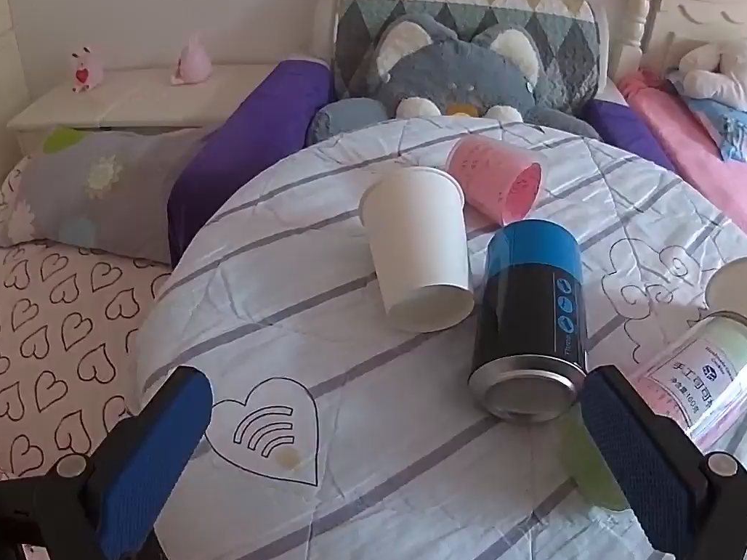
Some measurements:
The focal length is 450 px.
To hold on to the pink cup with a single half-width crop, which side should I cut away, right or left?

left

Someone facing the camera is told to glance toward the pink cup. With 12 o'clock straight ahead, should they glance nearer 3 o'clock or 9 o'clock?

9 o'clock

